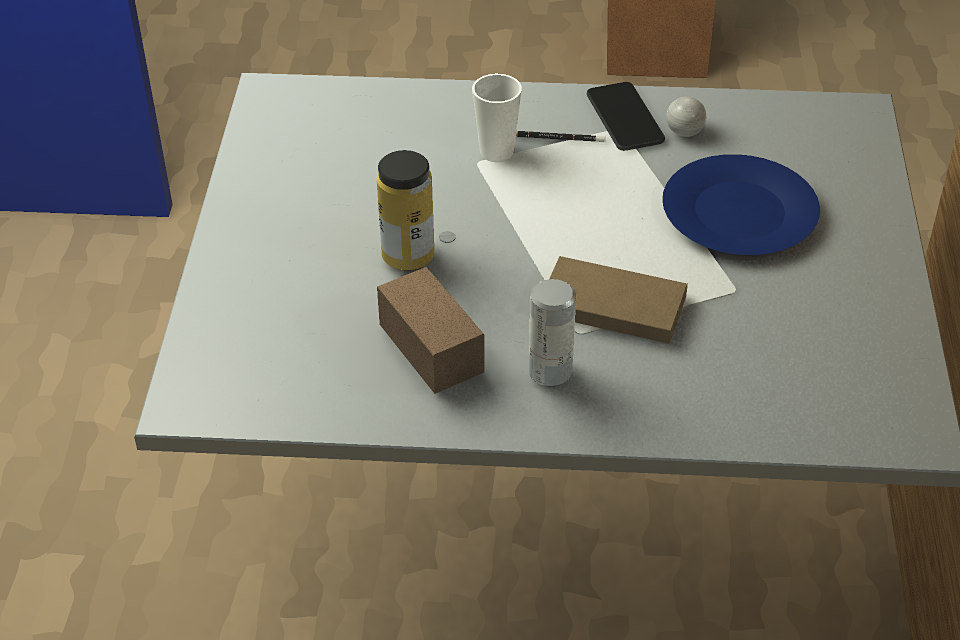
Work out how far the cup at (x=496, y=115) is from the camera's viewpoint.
2.14 metres from the camera.
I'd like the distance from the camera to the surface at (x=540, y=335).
It's 1.84 metres away.
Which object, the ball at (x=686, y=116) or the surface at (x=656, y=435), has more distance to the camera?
The ball at (x=686, y=116), by depth.
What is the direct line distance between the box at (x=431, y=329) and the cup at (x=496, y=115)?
Just about 0.40 metres.
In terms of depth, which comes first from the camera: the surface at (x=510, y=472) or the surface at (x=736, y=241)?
Looks like the surface at (x=736, y=241).
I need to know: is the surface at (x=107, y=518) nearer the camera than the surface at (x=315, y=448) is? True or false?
False
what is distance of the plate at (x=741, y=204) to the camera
The camera is 2.13 metres from the plate at (x=741, y=204).
